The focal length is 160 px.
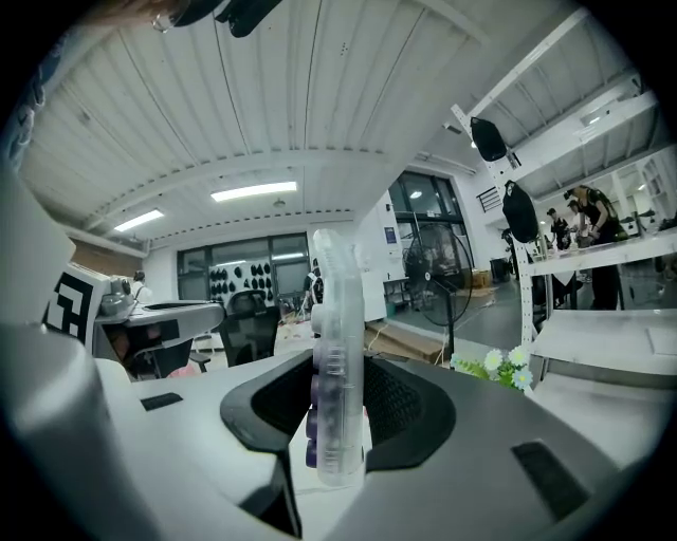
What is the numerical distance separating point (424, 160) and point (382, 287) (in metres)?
5.069

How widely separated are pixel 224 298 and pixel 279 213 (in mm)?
2378

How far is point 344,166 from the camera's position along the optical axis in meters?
2.199

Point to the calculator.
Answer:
(336, 308)

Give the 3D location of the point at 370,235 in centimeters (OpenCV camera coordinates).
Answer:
(77.0, -92.3, 387.4)

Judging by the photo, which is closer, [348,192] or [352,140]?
[352,140]

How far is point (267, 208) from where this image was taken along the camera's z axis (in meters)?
3.025

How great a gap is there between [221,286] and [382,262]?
12.930ft

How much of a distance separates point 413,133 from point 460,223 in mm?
5278

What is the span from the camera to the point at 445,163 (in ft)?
15.444

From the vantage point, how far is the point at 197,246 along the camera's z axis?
3185 millimetres

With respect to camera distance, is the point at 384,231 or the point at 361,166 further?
the point at 384,231

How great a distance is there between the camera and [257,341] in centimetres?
100.1

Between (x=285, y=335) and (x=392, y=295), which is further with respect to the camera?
(x=392, y=295)

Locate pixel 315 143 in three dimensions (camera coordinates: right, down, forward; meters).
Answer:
(-0.303, -1.630, 1.683)

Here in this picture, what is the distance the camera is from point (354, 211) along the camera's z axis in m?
3.727

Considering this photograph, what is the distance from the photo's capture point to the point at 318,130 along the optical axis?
58.84 inches

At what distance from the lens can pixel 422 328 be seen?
218.4 cm
